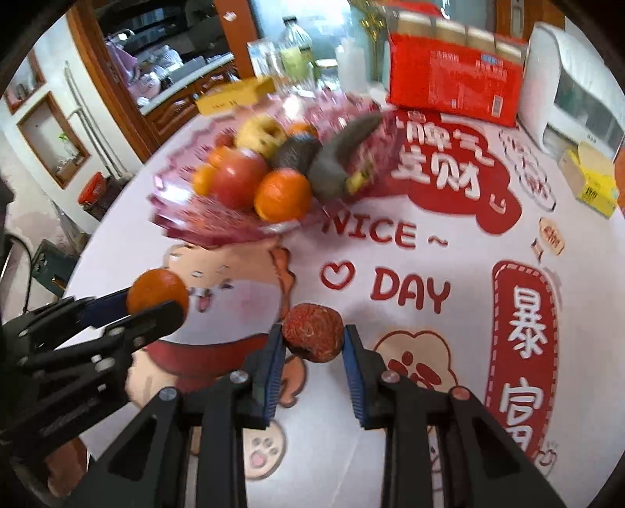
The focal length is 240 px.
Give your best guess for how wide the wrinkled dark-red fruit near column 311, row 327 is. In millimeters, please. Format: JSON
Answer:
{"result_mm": 29}
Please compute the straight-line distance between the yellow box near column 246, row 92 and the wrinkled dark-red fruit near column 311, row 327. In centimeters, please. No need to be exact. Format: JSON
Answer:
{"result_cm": 54}
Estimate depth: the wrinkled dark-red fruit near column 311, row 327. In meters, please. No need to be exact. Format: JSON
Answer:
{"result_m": 0.11}
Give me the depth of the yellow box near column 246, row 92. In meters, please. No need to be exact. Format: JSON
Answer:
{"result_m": 0.41}
